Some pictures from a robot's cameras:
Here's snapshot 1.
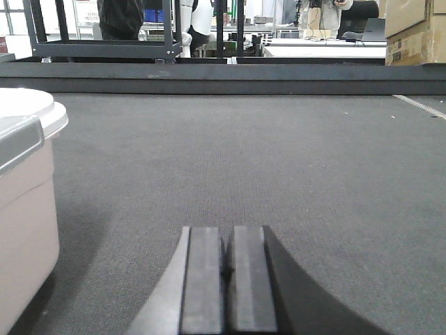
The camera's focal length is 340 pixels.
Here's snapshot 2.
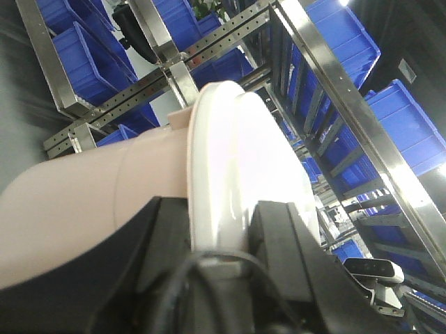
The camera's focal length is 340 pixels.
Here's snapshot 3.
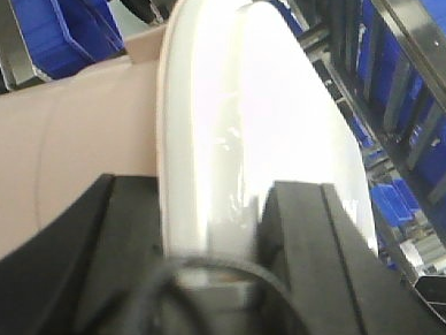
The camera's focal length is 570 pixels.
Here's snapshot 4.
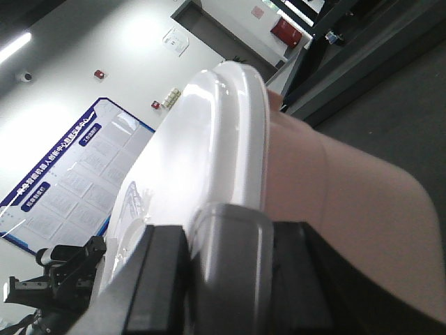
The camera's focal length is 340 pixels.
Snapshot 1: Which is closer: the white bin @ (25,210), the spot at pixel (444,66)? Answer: the white bin @ (25,210)
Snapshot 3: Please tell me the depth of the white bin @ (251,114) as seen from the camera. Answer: 123 millimeters
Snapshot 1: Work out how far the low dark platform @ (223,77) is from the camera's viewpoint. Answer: 930 millimeters
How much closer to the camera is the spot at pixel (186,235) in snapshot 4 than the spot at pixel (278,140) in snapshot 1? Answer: 508 millimeters
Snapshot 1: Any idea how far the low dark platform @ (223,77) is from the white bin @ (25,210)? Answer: 745 millimeters
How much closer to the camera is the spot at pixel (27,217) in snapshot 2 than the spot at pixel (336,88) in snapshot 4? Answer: 887 millimeters
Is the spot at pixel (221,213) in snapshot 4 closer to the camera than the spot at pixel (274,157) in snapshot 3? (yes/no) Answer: yes
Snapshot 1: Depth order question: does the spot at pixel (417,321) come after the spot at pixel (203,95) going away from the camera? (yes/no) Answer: no
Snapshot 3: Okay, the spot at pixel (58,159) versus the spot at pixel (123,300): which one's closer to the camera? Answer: the spot at pixel (123,300)
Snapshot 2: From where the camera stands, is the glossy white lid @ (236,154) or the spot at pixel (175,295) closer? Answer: the spot at pixel (175,295)
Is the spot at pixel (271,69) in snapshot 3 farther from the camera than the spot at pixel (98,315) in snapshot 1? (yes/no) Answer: no
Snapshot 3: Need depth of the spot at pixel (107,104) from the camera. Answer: 137 millimeters
